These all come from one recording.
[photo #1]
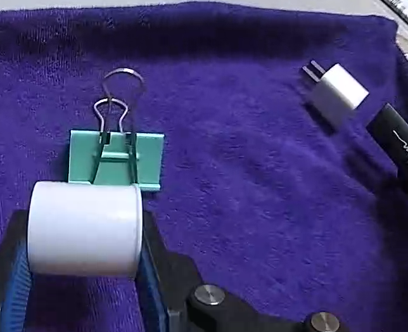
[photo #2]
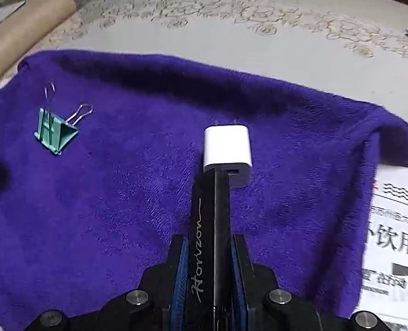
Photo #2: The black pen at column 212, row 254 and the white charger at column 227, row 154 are 0.064m apart.
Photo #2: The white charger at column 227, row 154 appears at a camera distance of 0.155m.
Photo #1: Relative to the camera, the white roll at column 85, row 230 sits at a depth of 0.100m.
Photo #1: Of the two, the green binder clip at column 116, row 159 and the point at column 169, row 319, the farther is the green binder clip at column 116, row 159.
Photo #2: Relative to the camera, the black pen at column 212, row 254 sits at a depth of 0.106m.
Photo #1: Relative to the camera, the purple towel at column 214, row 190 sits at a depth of 0.189m.
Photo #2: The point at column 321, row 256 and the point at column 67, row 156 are 0.191m apart.
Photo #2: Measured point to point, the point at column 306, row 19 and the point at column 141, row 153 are 0.267m apart.
